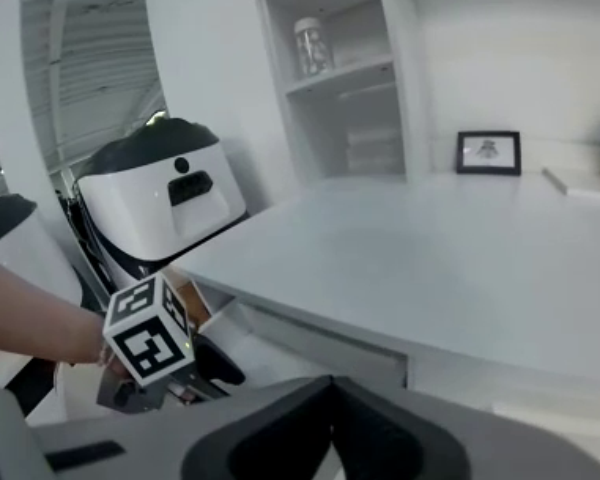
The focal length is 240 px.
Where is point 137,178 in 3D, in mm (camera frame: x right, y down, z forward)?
(-480, -184, 644)

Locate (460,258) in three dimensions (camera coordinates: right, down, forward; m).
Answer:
(0.156, 0.017, 0.199)

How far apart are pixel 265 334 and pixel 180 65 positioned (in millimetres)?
1397

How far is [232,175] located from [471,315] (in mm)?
919

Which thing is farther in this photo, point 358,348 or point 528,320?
point 358,348

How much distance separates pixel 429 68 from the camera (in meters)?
0.471

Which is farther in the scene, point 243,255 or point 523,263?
point 243,255

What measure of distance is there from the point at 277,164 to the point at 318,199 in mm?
515

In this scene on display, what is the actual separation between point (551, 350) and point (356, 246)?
0.214 metres

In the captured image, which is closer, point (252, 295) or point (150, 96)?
point (252, 295)

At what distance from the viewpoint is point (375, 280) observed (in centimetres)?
20.7

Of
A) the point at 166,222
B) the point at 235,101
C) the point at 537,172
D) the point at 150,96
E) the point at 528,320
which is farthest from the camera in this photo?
the point at 150,96

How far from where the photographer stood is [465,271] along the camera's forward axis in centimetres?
18.0

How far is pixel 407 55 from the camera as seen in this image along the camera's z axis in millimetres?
349

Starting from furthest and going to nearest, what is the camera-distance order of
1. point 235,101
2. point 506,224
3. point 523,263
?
point 235,101 → point 506,224 → point 523,263

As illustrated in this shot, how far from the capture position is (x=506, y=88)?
37.9cm

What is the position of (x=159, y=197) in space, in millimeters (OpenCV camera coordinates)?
(-429, -133, 689)

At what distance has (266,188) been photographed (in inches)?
41.62

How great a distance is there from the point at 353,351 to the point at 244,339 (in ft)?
0.843

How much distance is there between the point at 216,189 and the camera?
85.1 cm

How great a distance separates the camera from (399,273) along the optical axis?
0.207 m

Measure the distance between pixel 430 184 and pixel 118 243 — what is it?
2.923 feet

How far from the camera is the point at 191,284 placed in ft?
1.659
